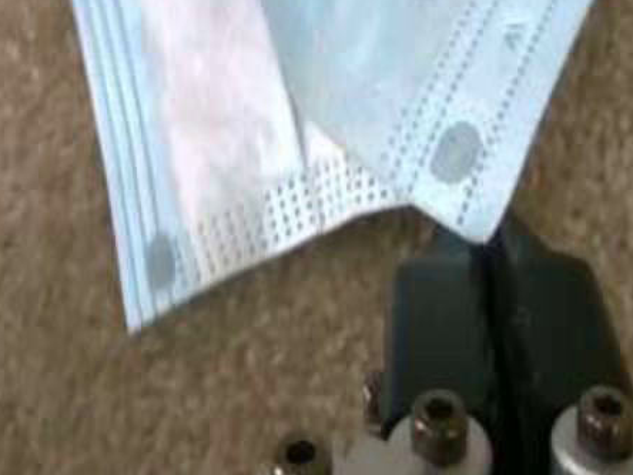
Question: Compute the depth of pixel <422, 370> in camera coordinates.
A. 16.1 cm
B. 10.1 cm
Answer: B

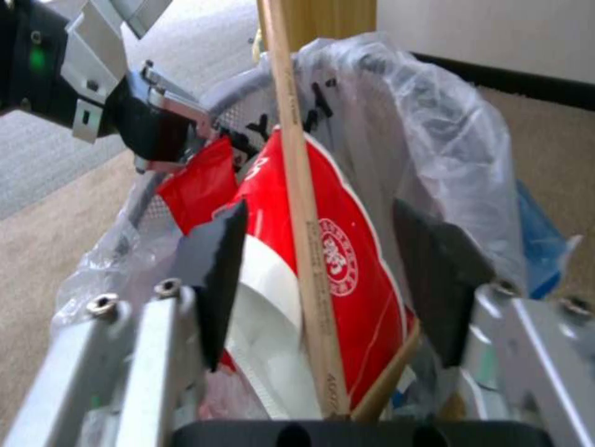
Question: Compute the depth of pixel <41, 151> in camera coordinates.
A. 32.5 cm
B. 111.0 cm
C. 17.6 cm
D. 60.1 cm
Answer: B

